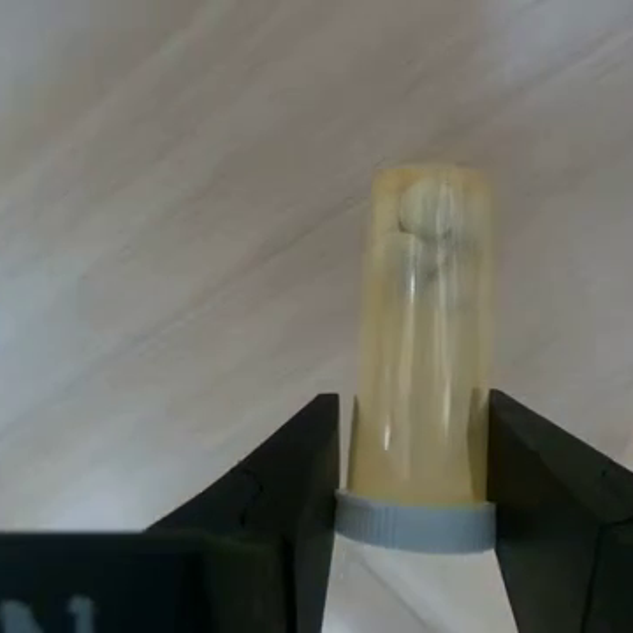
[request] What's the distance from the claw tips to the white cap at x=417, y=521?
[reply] Approximately 29 millimeters.
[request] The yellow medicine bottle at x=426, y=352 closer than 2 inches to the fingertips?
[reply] Yes
